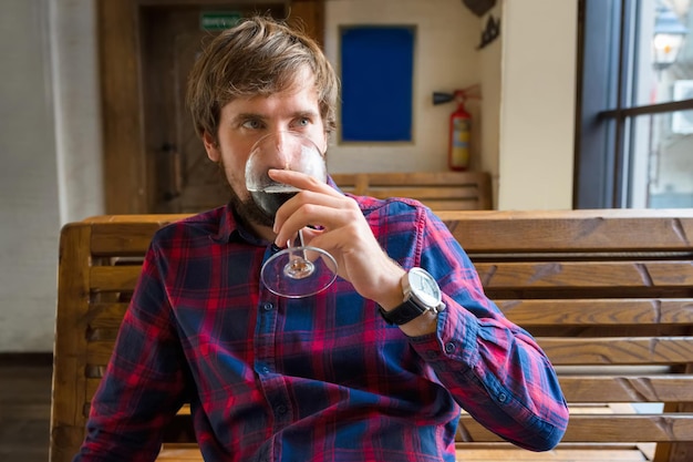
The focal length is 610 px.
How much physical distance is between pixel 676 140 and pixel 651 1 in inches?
22.4

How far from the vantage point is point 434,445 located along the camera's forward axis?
3.11ft

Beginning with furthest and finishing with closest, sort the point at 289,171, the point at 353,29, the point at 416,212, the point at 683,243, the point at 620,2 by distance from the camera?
the point at 353,29 → the point at 620,2 → the point at 683,243 → the point at 416,212 → the point at 289,171

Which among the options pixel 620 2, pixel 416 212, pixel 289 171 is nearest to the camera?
pixel 289 171

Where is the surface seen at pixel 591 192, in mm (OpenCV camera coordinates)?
(999, -158, 2500)

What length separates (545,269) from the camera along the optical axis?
4.02 ft

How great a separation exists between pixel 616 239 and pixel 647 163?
121 centimetres

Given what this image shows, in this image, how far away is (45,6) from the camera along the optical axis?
316 cm

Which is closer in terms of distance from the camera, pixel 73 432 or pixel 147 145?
pixel 73 432

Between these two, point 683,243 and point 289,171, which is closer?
point 289,171

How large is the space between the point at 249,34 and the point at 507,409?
0.74 meters

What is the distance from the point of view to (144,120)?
3383mm

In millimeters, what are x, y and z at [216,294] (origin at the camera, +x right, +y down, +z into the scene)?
(-219, 106, 1035)

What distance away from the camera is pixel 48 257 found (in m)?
3.29

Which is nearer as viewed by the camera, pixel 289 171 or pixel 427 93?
pixel 289 171

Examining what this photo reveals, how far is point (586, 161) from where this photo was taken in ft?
8.23

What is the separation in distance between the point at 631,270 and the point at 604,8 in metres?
1.60

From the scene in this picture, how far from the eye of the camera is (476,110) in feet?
10.6

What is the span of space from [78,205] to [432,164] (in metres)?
1.94

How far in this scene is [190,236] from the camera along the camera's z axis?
3.59ft

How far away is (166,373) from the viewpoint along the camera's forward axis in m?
1.09

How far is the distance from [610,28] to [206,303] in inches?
83.1

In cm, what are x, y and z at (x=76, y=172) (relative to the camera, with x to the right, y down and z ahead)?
(-146, -32, 333)
